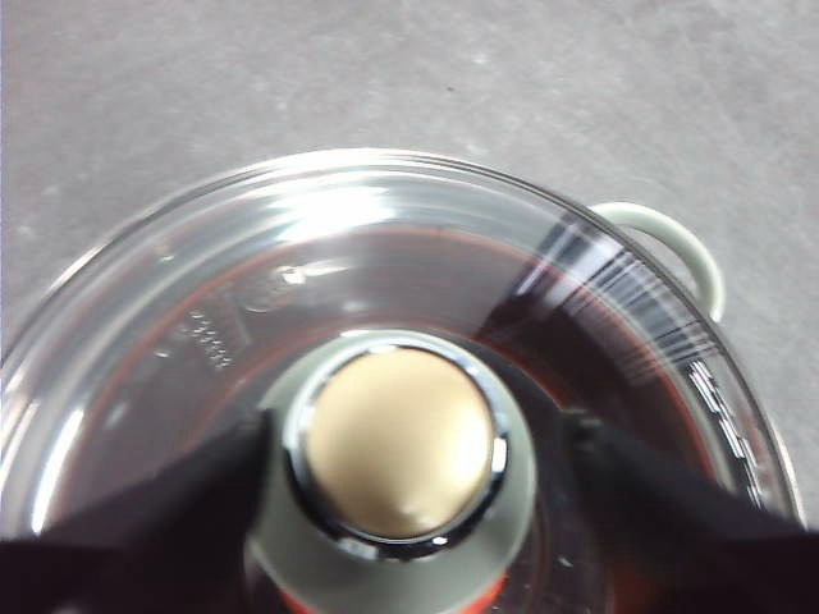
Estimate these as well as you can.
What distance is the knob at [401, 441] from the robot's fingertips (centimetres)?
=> 1.1
